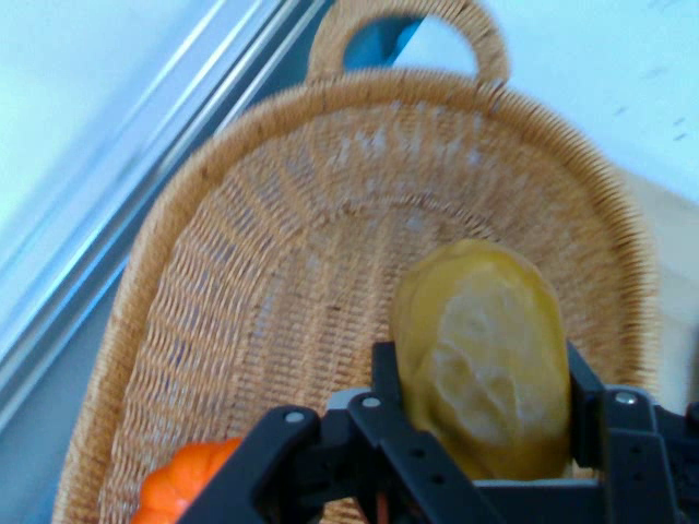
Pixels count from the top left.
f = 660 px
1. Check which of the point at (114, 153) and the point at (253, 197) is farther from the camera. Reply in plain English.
The point at (114, 153) sits farther back.
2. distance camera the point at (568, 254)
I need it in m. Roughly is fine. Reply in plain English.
Somewhere near 0.36 metres.
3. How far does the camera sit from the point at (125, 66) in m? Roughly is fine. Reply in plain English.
About 0.52 metres.
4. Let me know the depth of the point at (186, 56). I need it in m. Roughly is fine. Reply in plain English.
0.52 metres or so.
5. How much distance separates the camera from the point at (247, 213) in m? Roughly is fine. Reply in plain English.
Estimated at 0.41 metres.
